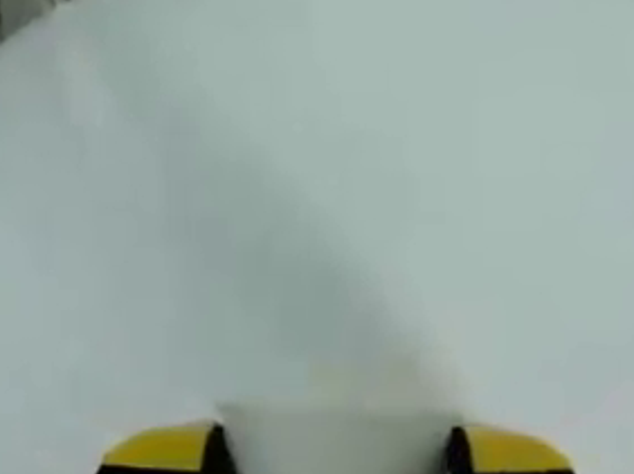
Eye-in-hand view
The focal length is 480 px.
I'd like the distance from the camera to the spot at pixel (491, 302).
174 mm
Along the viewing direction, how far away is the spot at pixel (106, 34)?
320 mm
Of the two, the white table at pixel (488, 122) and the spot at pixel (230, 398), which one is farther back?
the white table at pixel (488, 122)
